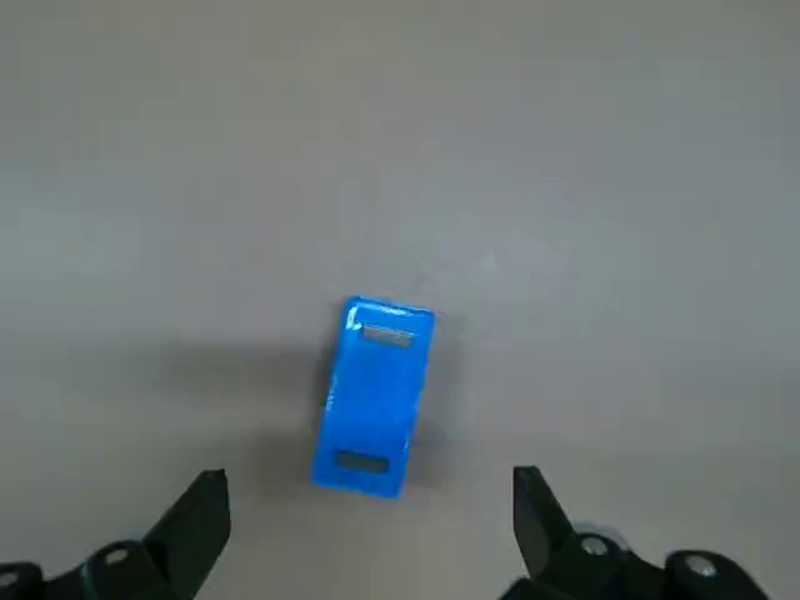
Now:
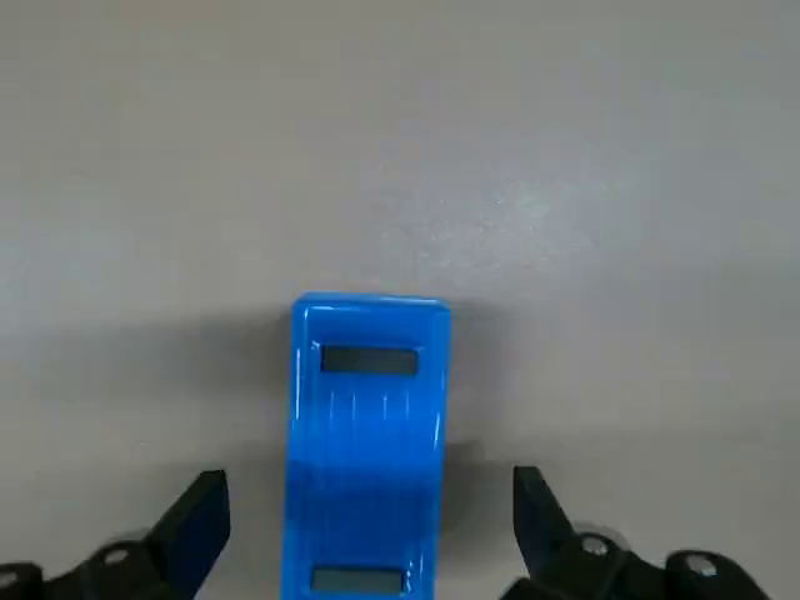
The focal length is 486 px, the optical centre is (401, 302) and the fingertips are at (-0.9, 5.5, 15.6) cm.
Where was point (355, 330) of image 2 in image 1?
[380, 320]
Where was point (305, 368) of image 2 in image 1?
[350, 341]
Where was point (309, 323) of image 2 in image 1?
[355, 312]
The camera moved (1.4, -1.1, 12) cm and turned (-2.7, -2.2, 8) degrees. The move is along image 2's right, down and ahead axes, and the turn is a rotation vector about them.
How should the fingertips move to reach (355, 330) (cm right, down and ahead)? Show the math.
In image 1: (380, 320)
Lens distortion: small
Without the rotation = (380, 320) rotated by (2.7, 2.2, -8) degrees = (400, 299)
Parallax in x = 400 - 355 = 45 px
Pixels from centre = 400 - 401 = -1 px
Depth = (focal length · move right - pixels from centre · move ahead) / parallax = (486 · 1.4 - (-1) · 12) / 45 = (680.4 - (-12)) / 45 = 692.4 / 45 = 15.4 cm
Right of the camera = (x - centre x) · depth / focal length = (355 - 401) · 15.4 / 486 = -1.5 cm
Down from the camera = (y - centre y) · depth / focal length = (330 - 302) · 15.4 / 486 = 0.9 cm
From the fingertips = (right, down, depth) - fingertips = (-1.5, 0.9, 15.4) - (-0.9, 5.5, 15.6) = (-0.6, -4.6, -0.2) cm
Between the fingers? no
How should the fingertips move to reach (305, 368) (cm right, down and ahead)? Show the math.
In image 1: (350, 341)
Lens distortion: small
Without the rotation = (350, 341) rotated by (2.7, 2.2, -8) degrees = (373, 323)
Parallax in x = 373 - 305 = 68 px
Pixels from centre = 373 - 401 = -28 px
Depth = (focal length · move right - pixels from centre · move ahead) / parallax = (486 · 1.4 - (-28) · 12) / 68 = (680.4 - (-336)) / 68 = 1016.4 / 68 = 14.9 cm
Right of the camera = (x - centre x) · depth / focal length = (305 - 401) · 14.9 / 486 = -2.9 cm
Down from the camera = (y - centre y) · depth / focal length = (368 - 302) · 14.9 / 486 = 2.0 cm
From the fingertips = (right, down, depth) - fingertips = (-2.9, 2.0, 14.9) - (-0.9, 5.5, 15.6) = (-2.0, -3.5, -0.7) cm
Between the fingers? no
